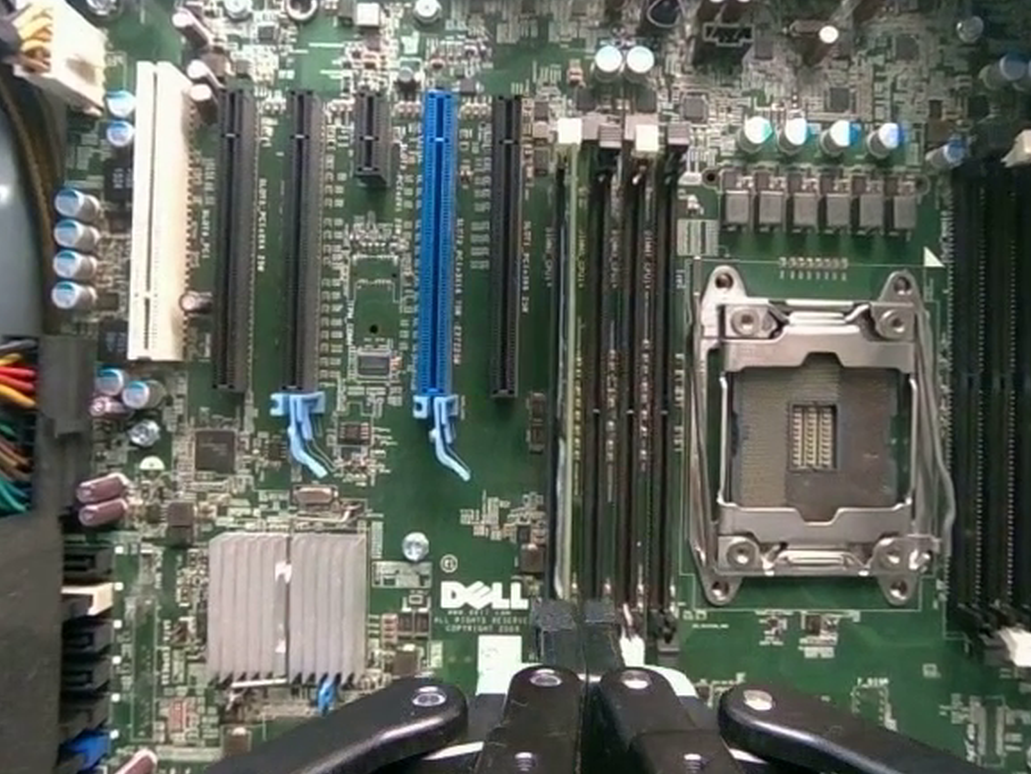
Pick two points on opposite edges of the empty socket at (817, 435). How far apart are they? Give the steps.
Real span ≈ 8.4 cm
Edge pixels: (817, 301), (817, 576)
Apparent span = 576 - 301 = 275 px
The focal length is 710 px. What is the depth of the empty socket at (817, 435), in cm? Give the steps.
Distance from the camera = focal length × real span / apparent span = 710 × 8.4 / 275 = 21.7 cm
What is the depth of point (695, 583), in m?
0.216
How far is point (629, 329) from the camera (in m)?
0.215
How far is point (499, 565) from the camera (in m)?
0.215
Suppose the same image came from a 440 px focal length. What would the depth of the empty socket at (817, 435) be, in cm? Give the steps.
Distance from the camera = focal length × real span / apparent span = 440 × 8.4 / 275 = 13.4 cm
